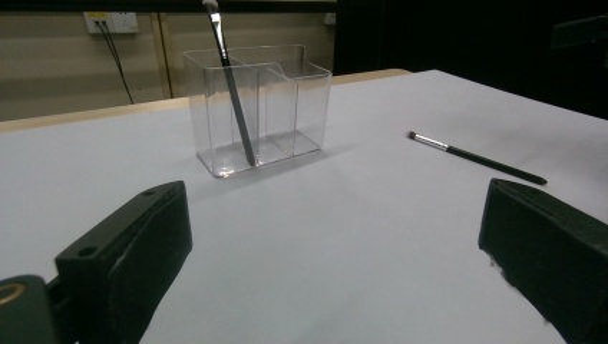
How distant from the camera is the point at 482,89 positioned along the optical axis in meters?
0.60

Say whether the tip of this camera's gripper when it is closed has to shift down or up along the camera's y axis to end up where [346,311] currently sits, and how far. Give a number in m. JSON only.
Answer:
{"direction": "down", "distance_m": 0.075}

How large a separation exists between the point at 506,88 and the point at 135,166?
1.17 m

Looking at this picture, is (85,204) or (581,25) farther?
(581,25)

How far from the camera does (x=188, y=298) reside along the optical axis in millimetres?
182

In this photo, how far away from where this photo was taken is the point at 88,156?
0.30 m

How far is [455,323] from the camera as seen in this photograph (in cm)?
18.2

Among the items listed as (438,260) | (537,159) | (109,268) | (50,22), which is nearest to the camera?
(109,268)

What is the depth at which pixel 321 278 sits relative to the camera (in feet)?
0.66

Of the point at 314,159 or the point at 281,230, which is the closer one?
the point at 281,230

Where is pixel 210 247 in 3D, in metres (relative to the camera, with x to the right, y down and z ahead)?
(-0.066, 0.053, 0.217)

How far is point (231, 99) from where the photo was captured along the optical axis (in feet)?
0.83

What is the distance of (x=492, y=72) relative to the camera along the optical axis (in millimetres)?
1071

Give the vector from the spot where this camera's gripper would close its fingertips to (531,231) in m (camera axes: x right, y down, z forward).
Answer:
(0.041, 0.006, -0.045)

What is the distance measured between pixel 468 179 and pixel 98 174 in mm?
357

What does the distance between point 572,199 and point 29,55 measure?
5.014 feet

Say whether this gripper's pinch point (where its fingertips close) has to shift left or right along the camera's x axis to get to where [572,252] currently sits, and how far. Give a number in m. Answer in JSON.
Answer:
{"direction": "right", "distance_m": 0.042}

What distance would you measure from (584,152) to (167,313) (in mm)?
492

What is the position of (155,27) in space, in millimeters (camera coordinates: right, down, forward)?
(-623, -602, 1290)

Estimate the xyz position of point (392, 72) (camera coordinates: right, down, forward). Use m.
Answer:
(0.207, -0.236, 0.735)

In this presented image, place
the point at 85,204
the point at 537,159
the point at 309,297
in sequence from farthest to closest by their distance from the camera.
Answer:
1. the point at 537,159
2. the point at 85,204
3. the point at 309,297

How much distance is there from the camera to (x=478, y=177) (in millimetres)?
325

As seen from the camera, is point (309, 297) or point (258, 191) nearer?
point (309, 297)

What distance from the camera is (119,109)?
0.46 m

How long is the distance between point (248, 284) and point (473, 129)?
0.38 meters

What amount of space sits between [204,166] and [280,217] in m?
0.10

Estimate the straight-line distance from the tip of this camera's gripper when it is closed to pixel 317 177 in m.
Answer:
0.19
